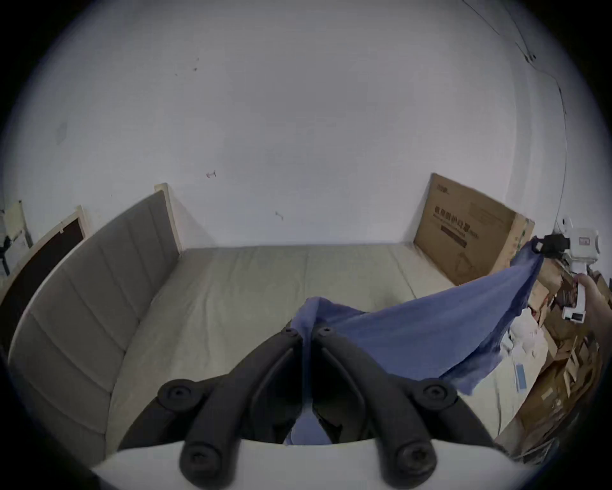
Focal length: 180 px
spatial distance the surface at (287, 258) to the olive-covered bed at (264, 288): 9 inches
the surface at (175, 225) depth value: 32 inches
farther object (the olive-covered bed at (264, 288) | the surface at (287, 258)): the surface at (287, 258)
